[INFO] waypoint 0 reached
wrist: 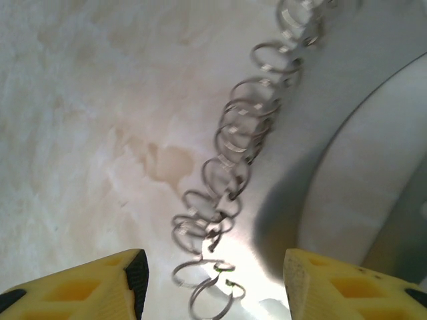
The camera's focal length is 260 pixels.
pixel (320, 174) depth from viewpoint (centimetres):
11.2
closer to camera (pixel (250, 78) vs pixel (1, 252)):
pixel (250, 78)
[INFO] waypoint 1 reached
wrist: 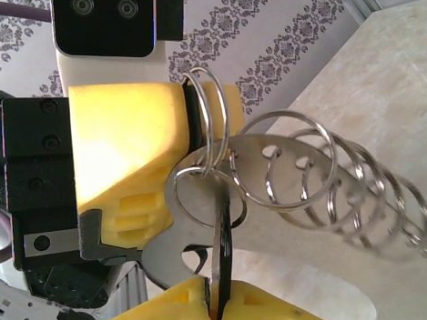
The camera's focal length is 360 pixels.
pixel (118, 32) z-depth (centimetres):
15.3
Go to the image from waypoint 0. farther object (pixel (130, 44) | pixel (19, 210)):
pixel (19, 210)
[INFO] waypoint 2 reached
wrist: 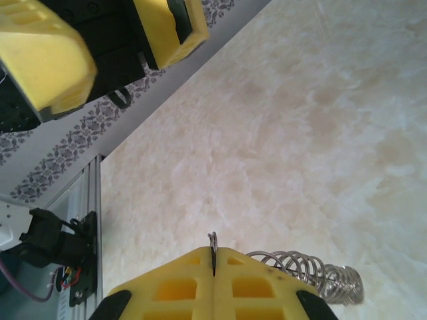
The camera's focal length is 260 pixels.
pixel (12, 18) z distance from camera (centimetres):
10.3
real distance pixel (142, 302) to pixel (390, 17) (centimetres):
49.6
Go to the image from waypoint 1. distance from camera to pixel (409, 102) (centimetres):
45.1
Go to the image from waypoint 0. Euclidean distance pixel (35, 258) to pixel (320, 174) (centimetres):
24.3
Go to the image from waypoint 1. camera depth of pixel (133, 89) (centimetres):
8.5
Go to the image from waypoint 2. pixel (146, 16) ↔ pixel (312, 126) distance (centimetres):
29.1
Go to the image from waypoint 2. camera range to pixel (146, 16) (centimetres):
15.1
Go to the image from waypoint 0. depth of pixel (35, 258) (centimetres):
22.5
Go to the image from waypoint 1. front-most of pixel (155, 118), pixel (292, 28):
pixel (155, 118)
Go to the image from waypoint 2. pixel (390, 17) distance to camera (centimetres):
38.6
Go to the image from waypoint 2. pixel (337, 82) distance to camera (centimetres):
38.7
